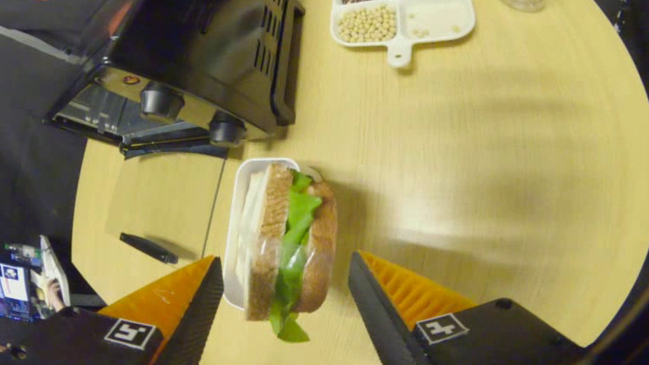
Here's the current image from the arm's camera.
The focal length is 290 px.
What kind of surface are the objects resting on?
They are resting on a light wood-coloured table with a curved edge.

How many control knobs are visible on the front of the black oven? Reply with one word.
Two

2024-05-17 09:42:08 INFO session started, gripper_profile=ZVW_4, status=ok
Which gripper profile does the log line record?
The log line records the gripper profile as ZVW_4.

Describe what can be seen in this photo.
A sandwich with green lettuce sits by a white tray on a light wood-coloured table, between two gripper fingers with orange pads. A black toaster oven with knobs stands at the upper left, and a white divided dish holding small round beige items is at the top.

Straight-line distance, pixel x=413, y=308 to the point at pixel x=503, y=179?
Around 15.9 centimeters, point to point.

